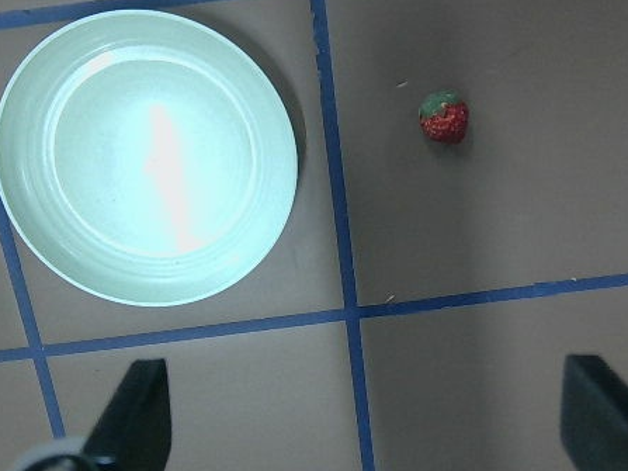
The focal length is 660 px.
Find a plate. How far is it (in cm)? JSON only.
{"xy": [145, 149], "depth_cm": 44.6}
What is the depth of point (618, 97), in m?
0.448
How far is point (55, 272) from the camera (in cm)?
44.7
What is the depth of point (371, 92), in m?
0.444
